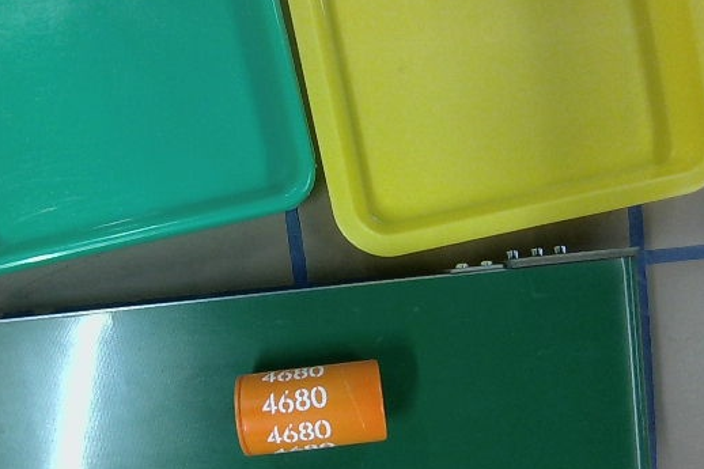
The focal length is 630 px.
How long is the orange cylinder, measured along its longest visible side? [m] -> Roughly 0.081 meters.
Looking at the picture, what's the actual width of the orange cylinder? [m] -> Looks like 0.045 meters.
